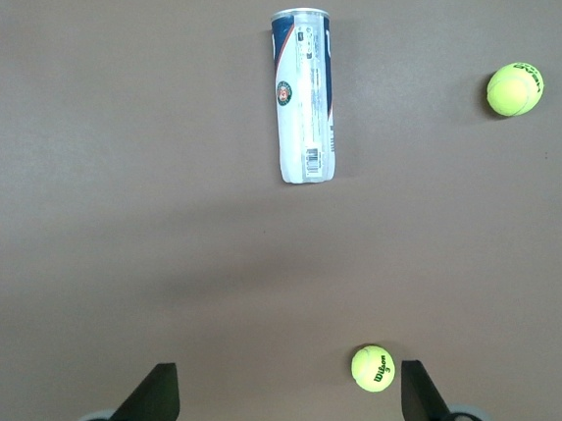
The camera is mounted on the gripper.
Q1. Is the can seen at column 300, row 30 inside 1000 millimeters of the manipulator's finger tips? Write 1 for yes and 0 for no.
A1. 1

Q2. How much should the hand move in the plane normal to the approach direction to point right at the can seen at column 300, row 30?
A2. 4 millimeters left, 261 millimeters up

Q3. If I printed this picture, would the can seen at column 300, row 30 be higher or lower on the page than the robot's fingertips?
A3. higher

